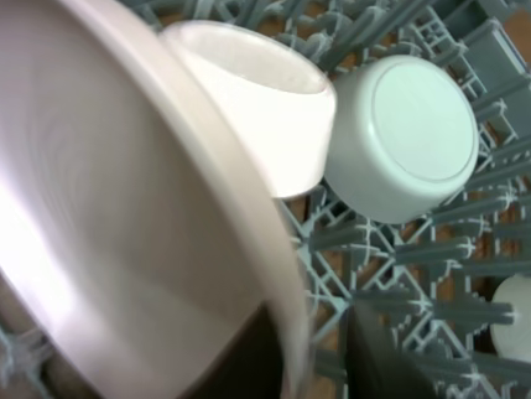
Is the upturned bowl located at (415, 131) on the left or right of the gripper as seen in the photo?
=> Right.
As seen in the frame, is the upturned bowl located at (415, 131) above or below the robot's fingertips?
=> Above.
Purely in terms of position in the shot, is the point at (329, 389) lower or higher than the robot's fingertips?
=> Lower.
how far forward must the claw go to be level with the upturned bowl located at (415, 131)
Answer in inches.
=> 6.5 inches.
